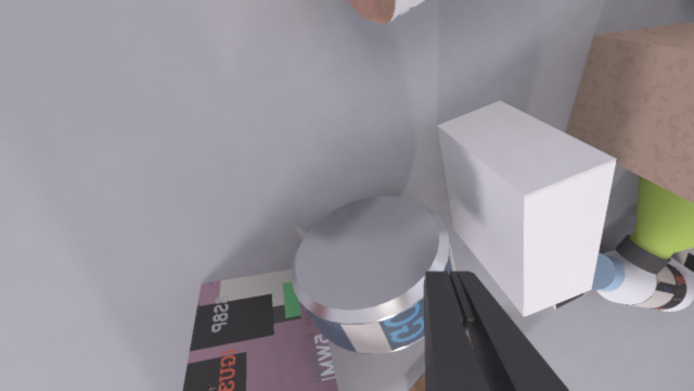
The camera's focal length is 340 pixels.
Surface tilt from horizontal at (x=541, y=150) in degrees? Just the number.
90

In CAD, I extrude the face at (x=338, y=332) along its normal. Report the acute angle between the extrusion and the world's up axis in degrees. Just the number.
39

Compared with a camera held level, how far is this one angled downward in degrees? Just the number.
55

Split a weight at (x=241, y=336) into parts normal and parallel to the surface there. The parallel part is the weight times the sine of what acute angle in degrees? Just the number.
90

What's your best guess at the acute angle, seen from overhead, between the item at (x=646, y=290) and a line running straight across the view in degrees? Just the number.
24

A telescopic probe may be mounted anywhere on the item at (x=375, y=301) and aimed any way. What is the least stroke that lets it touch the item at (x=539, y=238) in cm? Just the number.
2

